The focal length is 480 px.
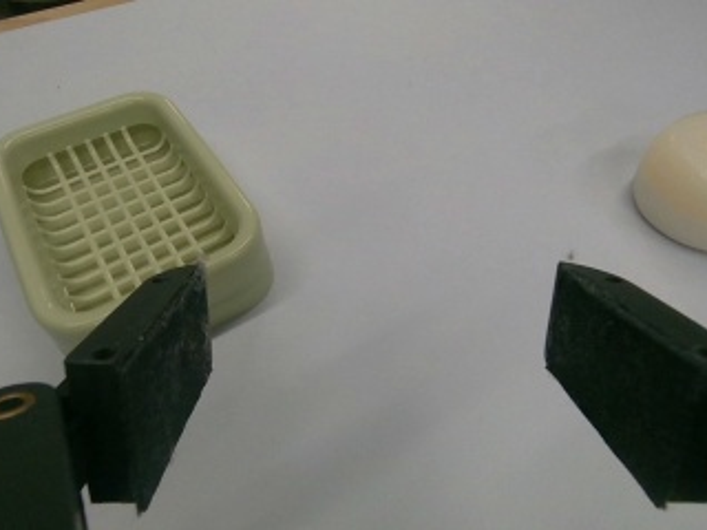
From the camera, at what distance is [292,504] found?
15.1 cm

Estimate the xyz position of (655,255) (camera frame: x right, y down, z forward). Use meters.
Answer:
(0.133, -0.004, 0.219)

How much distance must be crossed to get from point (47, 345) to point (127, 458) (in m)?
0.142

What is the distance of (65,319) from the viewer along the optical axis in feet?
0.496

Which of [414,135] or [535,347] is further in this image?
[414,135]

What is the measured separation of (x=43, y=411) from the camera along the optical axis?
2.40 inches

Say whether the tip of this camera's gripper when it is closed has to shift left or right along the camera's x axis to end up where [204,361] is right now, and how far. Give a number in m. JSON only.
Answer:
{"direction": "left", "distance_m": 0.033}

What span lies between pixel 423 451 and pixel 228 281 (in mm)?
90

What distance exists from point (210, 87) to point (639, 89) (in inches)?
10.20

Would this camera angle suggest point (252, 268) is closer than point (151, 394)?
No

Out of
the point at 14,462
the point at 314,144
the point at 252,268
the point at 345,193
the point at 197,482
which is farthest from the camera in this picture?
the point at 314,144

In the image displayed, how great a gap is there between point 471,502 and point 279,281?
0.109 metres

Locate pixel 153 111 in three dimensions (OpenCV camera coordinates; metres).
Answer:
(-0.096, -0.074, 0.225)

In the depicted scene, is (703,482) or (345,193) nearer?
(703,482)

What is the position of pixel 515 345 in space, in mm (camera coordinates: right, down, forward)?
(62, 31, 188)

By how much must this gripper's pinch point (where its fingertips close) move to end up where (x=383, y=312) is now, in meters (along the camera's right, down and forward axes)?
(0.008, 0.012, 0.081)

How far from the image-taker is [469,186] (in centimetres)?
24.0

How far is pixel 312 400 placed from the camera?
6.75 inches

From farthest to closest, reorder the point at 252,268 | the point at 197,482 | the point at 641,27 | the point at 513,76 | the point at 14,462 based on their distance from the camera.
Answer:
the point at 641,27
the point at 513,76
the point at 252,268
the point at 197,482
the point at 14,462

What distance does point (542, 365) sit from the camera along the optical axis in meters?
0.184

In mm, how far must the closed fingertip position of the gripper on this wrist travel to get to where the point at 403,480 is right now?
77

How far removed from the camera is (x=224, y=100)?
0.913ft

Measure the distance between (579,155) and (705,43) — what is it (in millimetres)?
166

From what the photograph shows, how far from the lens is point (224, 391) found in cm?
17.2

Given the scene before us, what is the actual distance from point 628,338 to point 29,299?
17.1 cm

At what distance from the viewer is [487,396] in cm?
17.5

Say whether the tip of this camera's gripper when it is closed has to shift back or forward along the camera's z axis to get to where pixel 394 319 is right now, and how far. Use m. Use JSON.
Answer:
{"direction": "forward", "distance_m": 0.079}
